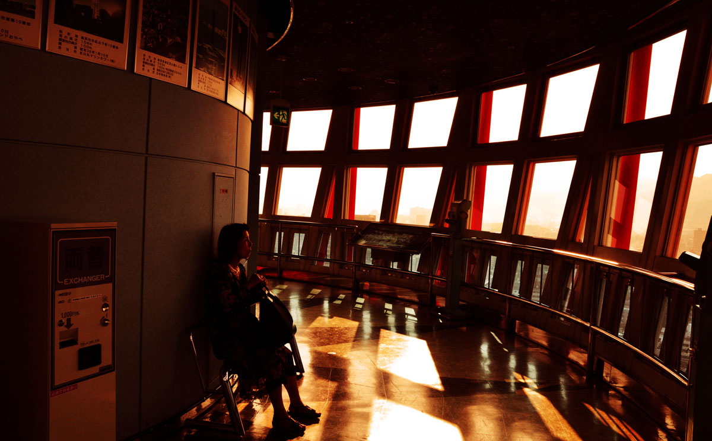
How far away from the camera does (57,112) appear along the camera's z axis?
2.38 m

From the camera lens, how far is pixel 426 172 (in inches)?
371

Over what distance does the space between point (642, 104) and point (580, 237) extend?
192cm

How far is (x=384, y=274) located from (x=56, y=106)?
291 inches

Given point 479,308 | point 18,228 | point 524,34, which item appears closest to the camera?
point 18,228

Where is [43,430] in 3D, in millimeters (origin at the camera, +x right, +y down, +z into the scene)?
(-1400, 941, 2070)

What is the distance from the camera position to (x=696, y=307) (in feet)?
8.06

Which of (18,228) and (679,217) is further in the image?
(679,217)

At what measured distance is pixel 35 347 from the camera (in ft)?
6.74

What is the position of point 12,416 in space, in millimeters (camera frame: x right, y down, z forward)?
(-1550, 884, 2086)

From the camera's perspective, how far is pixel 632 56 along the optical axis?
19.4 feet

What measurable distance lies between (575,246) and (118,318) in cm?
582

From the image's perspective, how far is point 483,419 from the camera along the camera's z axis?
11.4 ft

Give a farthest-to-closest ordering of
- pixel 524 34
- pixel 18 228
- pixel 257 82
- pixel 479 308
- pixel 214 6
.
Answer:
pixel 479 308
pixel 524 34
pixel 257 82
pixel 214 6
pixel 18 228

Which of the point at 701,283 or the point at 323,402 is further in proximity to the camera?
the point at 323,402

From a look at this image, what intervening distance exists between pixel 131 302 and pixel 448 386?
2.73 metres

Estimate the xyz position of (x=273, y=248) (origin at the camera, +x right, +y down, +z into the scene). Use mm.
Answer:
(-1749, 596, 9781)

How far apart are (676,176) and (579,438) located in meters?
3.22

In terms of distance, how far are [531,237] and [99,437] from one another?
20.8 ft

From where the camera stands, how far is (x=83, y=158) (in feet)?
8.17

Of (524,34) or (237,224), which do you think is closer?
(237,224)

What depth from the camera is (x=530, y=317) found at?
264 inches

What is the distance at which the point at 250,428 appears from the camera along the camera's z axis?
3.24 meters
